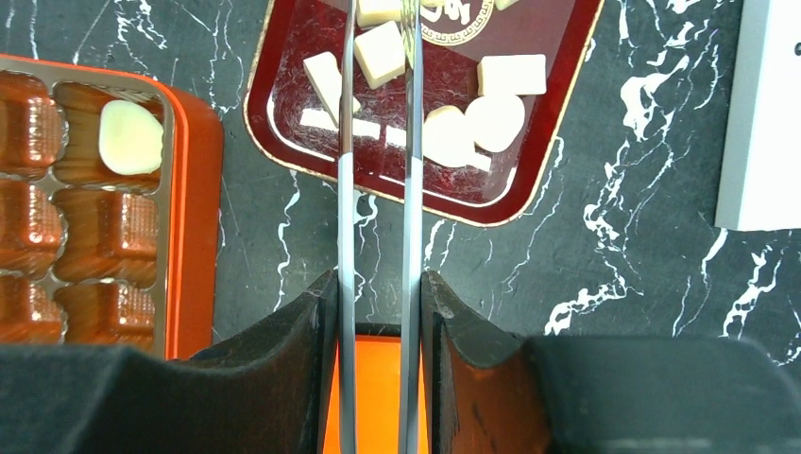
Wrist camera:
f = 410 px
Does a leftward nudge carry the dark red tray at (546, 27) away from the centre or toward the centre of the image? -> toward the centre
To hold on to the dark red tray at (546, 27) for as long as possible while panning, which way should the camera go, left or right? -> right
